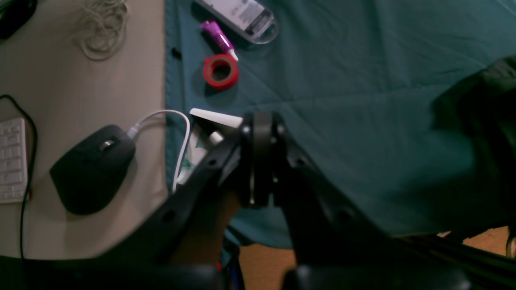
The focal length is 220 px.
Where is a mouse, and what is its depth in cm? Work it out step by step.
Pixel: (93, 167)
Edge pixels: (61, 200), (132, 139)
Apparent size = √((132 − 61)² + (200 − 139)²) = 94 px
Physical size ≈ 11.4 cm
Distance from the camera = focal length × physical size ÷ apparent size = 220 × 11.4 ÷ 94 = 26.7 cm
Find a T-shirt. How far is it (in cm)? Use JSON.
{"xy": [492, 113], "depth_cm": 26.0}
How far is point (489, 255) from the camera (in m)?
0.314
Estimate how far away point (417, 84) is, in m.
0.276
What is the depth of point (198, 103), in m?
0.305
